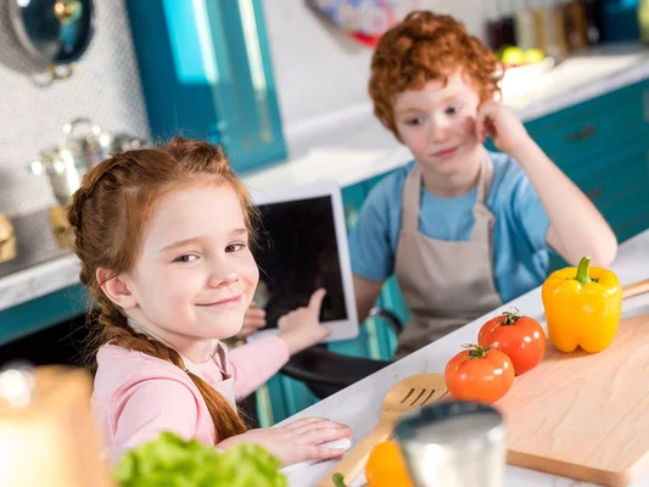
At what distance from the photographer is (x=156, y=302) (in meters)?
1.20

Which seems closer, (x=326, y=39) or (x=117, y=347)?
(x=117, y=347)

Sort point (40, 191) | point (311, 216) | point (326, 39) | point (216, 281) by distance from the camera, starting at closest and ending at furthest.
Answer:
point (216, 281) → point (311, 216) → point (40, 191) → point (326, 39)

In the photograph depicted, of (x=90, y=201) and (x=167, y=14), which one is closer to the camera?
(x=90, y=201)

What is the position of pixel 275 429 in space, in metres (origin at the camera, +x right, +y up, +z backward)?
(-0.06, -0.21, -1.12)

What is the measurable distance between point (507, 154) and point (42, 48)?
1.31 metres

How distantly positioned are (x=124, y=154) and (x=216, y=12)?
1.56 meters

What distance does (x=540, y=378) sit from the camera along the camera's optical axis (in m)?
1.16

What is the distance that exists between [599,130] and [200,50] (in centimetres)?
159

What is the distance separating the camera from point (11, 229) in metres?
2.25

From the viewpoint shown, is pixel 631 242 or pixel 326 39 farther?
pixel 326 39

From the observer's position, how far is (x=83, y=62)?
277cm

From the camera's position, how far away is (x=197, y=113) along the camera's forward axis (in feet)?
9.21

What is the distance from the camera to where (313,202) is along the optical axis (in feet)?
5.60

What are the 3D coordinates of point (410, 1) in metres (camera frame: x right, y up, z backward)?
(0.34, 0.94, -3.77)

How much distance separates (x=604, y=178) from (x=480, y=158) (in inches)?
75.6

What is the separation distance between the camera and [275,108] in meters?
2.94

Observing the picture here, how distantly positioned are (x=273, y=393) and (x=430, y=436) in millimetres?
1239

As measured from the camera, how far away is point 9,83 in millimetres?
2593

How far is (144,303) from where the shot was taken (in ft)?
3.99

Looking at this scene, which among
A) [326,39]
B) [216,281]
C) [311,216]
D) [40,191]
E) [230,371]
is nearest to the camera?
[216,281]

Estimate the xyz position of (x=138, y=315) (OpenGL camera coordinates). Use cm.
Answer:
(-24, -9, -124)

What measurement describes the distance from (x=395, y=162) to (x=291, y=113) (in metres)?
0.85
